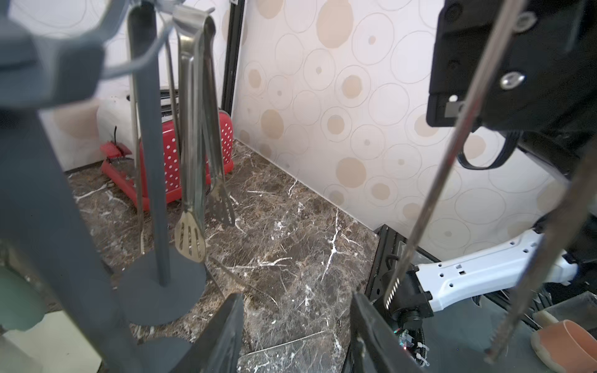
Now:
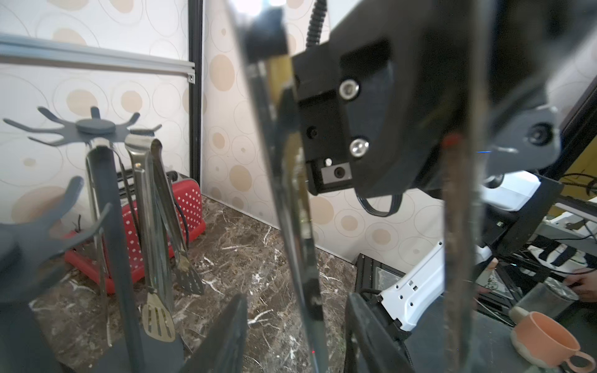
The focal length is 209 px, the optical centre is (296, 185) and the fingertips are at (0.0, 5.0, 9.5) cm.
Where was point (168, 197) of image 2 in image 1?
[213, 107]
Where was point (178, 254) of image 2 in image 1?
[214, 178]
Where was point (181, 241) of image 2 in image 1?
[220, 164]
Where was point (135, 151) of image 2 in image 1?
[184, 34]
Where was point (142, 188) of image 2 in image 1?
[187, 83]
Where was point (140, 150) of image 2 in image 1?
[190, 32]
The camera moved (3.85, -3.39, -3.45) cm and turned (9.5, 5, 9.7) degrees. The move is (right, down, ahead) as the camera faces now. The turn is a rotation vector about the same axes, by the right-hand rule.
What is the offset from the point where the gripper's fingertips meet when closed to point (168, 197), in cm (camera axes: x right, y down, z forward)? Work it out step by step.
In image 1: (213, 107)
Lens distortion: small, but non-square pixels can throw off triangulation
Estimated depth ≈ 22.6 cm
Right of the camera = (x - centre x) · depth / focal length = (168 - 296) · 22.6 / 209 = -13.8 cm
Down from the camera = (y - centre y) · depth / focal length = (197 - 185) · 22.6 / 209 = 1.3 cm
Offset = (right, down, depth) - fingertips = (-13.8, 1.3, 22.6) - (0.0, 5.0, 9.5) = (-13.8, -3.7, 13.1) cm
Between the fingers? no
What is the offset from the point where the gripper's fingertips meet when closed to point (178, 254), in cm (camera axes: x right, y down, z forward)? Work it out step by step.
In image 1: (214, 178)
Lens distortion: small, but non-square pixels can throw off triangulation
Estimated depth ≈ 28.0 cm
Right of the camera ≈ -15.8 cm
Down from the camera ≈ 8.6 cm
Offset = (right, down, depth) - fingertips = (-15.8, 8.6, 28.0) - (0.0, 5.0, 9.5) = (-15.8, 3.6, 18.5) cm
Between the fingers? no
